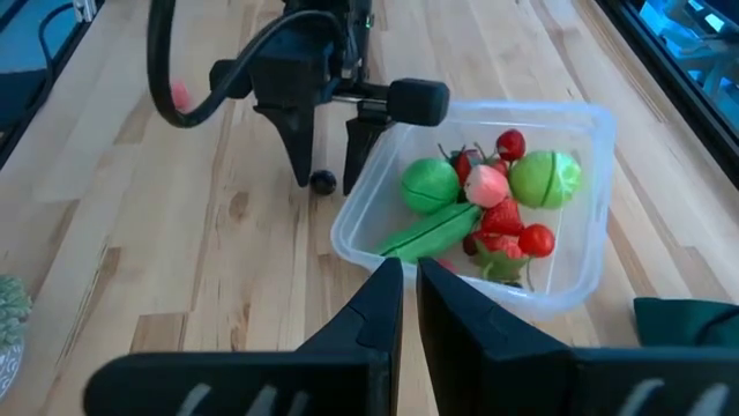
Prompt: Give an estimate of the distance between pixel (550, 45) and pixel (276, 324). In meters, please. Number only.
Response: 0.531

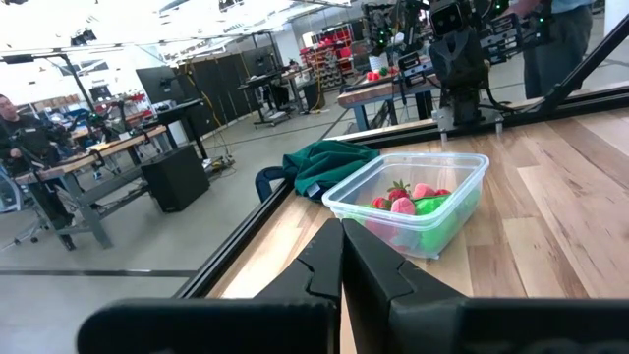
Prompt: Give an estimate of the distance between pixel (49, 300) and pixel (193, 112). In meters, please. Number only.
Response: 2.618

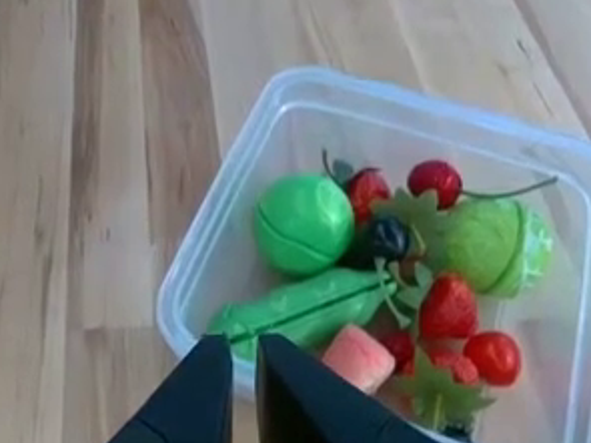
Prompt: Give an estimate of the distance between pixel (307, 391) and pixel (131, 205). In meters, please. Number only.
Response: 0.328

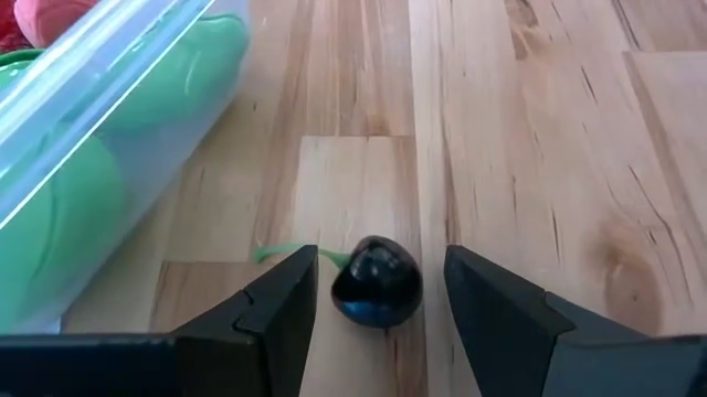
Prompt: Give an estimate of the distance between pixel (98, 70) and pixel (496, 156). In meters, please. Number only.
Response: 0.121

